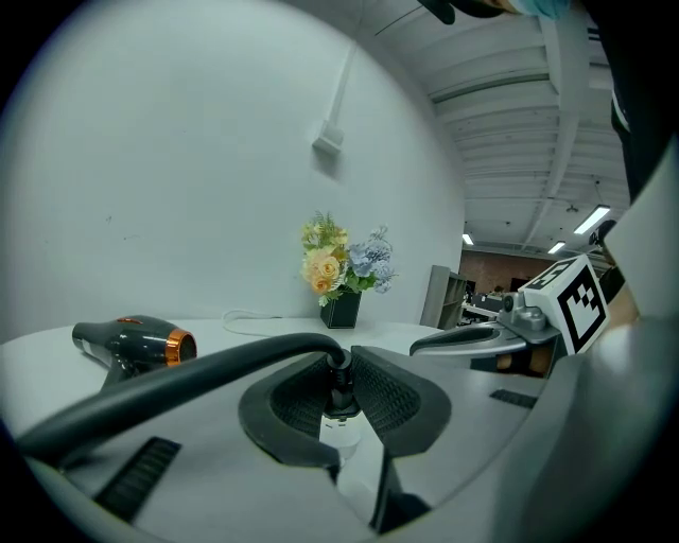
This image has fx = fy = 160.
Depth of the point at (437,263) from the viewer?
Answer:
121.4 cm from the camera.
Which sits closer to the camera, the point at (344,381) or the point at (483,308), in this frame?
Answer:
It's the point at (344,381).
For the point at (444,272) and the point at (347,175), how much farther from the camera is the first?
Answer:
It's 52.9 cm farther away.
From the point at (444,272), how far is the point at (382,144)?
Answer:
94.6 cm
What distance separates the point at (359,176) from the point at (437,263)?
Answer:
Straight line: 102.7 cm.
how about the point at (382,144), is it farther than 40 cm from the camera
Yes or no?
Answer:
Yes
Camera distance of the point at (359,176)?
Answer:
Roughly 57.6 cm.
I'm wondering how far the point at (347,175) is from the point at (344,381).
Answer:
About 62.1 cm, straight-line.
